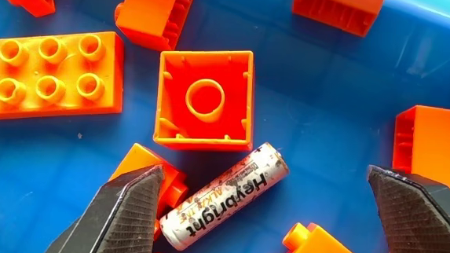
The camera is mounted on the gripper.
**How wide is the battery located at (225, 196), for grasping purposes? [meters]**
Roughly 0.014 meters

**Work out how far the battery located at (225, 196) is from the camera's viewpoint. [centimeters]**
Roughly 11.2 centimeters

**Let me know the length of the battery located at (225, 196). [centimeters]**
Roughly 5.1 centimeters

